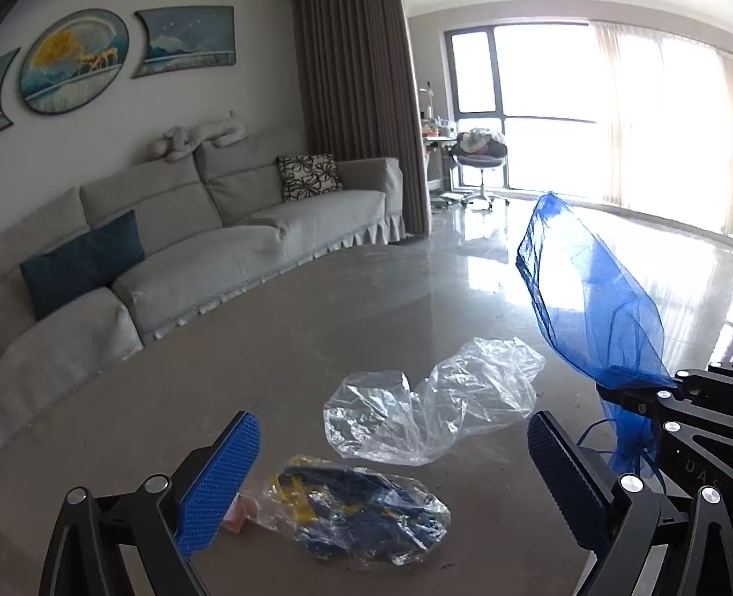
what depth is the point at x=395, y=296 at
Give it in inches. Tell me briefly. In this image, the depth of the point at x=395, y=296 is roughly 21.8in.
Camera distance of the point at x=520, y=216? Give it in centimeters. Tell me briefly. The point at x=520, y=216 lies at roughly 270.1cm from the camera.
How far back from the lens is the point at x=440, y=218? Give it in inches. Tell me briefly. The range from the camera to the point at x=440, y=218 is 110.5in.
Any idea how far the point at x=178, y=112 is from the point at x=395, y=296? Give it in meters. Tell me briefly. Going straight from the point at x=178, y=112 to the point at x=395, y=296 covers 2.076m.
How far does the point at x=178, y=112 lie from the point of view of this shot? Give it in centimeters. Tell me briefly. The estimated depth of the point at x=178, y=112 from the camera is 164.1cm.
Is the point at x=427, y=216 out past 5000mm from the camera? No
